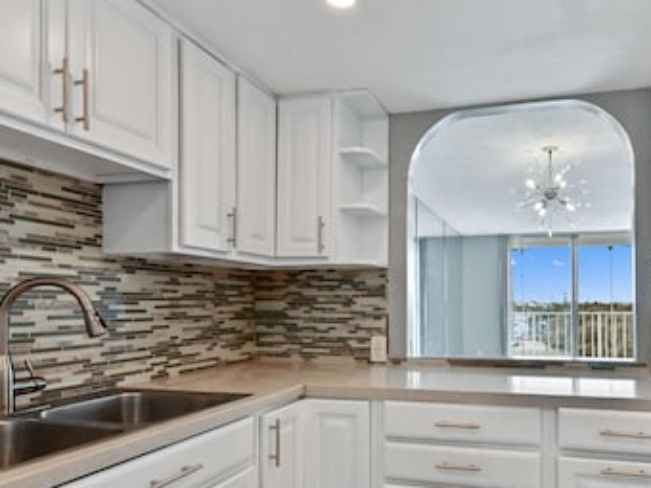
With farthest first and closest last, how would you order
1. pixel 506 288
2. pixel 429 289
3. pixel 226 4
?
pixel 506 288 > pixel 429 289 > pixel 226 4

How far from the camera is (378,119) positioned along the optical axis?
2.69 meters

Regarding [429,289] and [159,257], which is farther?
[429,289]

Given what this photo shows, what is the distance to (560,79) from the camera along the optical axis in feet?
6.94

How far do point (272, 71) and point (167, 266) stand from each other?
93 centimetres

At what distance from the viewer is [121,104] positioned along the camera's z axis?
1718 mm

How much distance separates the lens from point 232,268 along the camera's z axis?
8.92 ft

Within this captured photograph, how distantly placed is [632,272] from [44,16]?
2.25 metres

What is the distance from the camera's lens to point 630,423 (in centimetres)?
142

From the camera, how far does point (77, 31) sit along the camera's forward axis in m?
1.61

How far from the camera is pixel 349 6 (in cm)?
176

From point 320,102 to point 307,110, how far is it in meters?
0.07

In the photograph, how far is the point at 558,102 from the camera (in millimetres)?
2292

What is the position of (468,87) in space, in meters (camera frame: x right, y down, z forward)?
(0.65, -0.69, 2.26)

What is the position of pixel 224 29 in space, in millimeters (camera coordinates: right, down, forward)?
(-318, -739, 1994)

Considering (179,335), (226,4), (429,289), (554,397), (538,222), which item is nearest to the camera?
(554,397)

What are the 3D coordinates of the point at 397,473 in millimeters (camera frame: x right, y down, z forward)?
(266, 837, 1746)

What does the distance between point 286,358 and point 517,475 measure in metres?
1.46

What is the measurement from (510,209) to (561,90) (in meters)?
2.36

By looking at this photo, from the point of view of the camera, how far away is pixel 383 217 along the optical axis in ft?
8.50

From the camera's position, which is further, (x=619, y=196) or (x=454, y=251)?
(x=454, y=251)

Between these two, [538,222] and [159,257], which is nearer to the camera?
[159,257]

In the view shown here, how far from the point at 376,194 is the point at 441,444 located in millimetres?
1381
